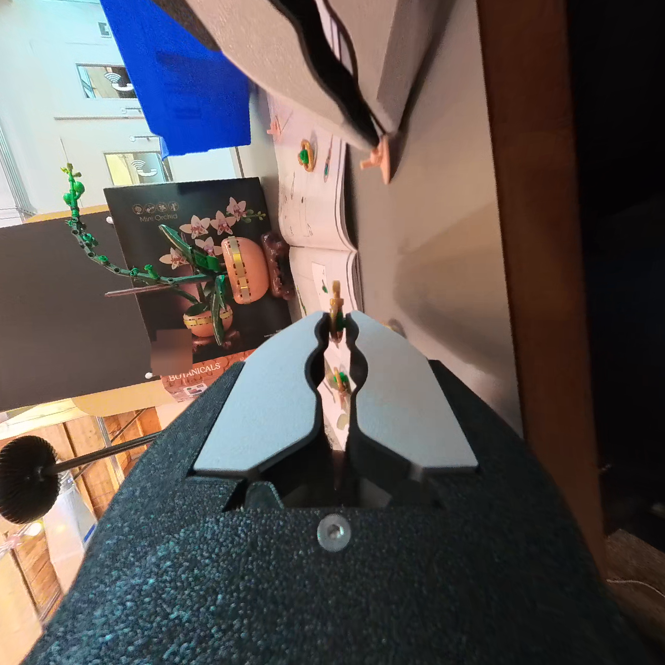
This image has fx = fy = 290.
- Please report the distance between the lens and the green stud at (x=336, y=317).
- 128 millimeters
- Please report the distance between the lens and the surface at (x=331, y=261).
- 198 millimeters
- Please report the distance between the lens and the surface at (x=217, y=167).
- 4400 millimeters
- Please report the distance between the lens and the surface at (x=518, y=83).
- 75 millimeters
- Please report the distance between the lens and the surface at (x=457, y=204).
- 90 millimeters
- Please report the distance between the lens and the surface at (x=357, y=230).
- 159 millimeters
